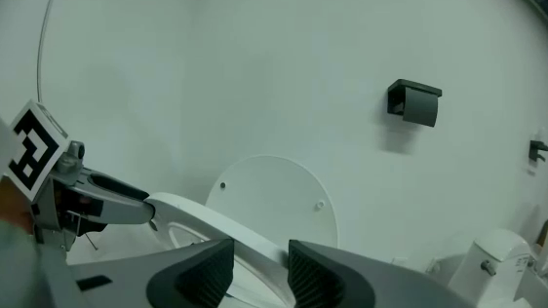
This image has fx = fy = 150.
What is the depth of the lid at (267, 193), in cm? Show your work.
Actual size ~ 30.2 cm
Endpoints: (226, 170), (337, 232)
Apparent size = sqrt((337 - 226)**2 + (232 - 170)**2) = 127 px
Depth = focal length * actual size / apparent size = 150 * 30.2 / 127 = 35.7 cm
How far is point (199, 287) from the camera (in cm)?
5.6
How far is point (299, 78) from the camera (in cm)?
52.1
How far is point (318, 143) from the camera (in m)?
0.546
